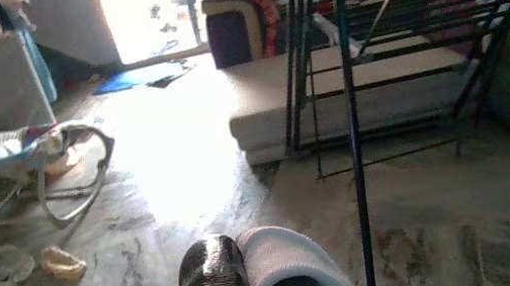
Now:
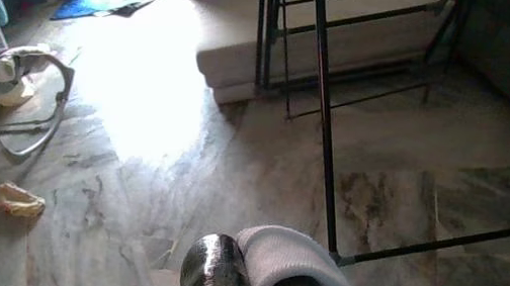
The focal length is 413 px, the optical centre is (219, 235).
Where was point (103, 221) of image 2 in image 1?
[142, 283]
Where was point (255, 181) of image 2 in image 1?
hidden
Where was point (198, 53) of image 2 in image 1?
[231, 119]
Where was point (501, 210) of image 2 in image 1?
out of view
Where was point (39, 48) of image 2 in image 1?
[84, 121]
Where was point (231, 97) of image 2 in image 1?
[263, 159]
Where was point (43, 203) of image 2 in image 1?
[84, 266]
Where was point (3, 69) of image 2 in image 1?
[52, 142]
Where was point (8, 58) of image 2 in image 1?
[57, 133]
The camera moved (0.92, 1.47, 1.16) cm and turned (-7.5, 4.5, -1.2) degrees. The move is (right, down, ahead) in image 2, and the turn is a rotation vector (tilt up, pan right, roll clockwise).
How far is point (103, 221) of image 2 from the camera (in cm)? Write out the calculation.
In image 1: (142, 283)
Lens distortion: small
Without the rotation = (142, 283) rotated by (7.5, -4.5, 1.2) degrees = (108, 227)
Parallax in y = 227 - 221 = 6 px, too small to triangulate
Estimated depth ≈ 106.9 cm
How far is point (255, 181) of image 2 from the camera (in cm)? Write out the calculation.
In image 1: hidden, so can't triangulate
Estimated depth ≈ 110.8 cm
